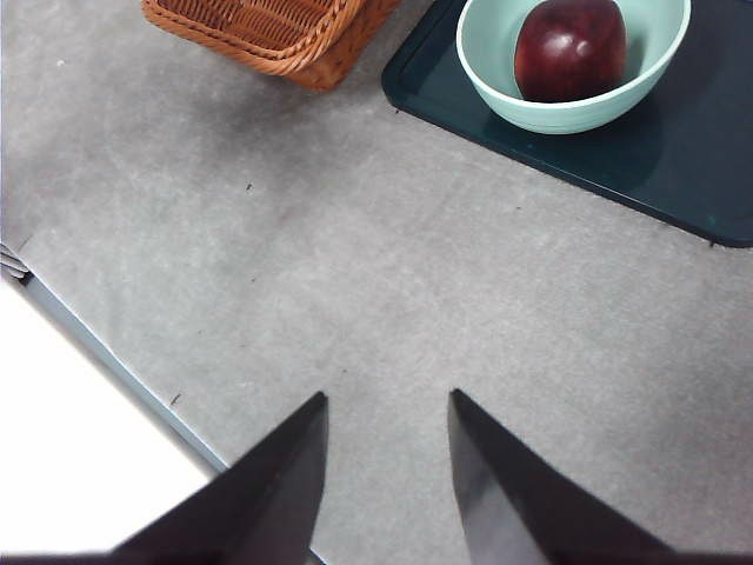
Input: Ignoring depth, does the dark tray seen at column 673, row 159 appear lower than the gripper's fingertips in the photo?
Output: No.
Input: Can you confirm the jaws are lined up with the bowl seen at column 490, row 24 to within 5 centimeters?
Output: no
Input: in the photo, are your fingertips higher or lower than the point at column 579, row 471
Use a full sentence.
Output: The fingertips are higher in the photo.
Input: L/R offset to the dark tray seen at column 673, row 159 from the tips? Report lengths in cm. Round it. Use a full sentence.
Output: Lining my fingers up with the dark tray seen at column 673, row 159 takes a sideways move of 16 centimeters to the right.
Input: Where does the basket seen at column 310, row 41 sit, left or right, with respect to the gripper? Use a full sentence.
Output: To line up with the basket seen at column 310, row 41, the gripper must shift left.
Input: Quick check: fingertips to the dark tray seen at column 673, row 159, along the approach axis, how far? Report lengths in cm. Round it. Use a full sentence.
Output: The approach depth from the fingertips to the dark tray seen at column 673, row 159 is about 20 centimeters.
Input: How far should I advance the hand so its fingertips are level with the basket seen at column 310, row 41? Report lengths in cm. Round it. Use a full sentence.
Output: In the gripper's forward direction, the gap from the tips to the basket seen at column 310, row 41 measures 27 centimeters.
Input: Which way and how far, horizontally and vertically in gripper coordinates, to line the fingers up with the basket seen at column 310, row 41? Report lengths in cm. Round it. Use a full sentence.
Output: Aligning the claw with the basket seen at column 310, row 41 in gripper coordinates takes 5 centimeters to the left and 9 centimeters up.
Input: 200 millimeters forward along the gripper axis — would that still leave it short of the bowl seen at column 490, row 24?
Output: yes
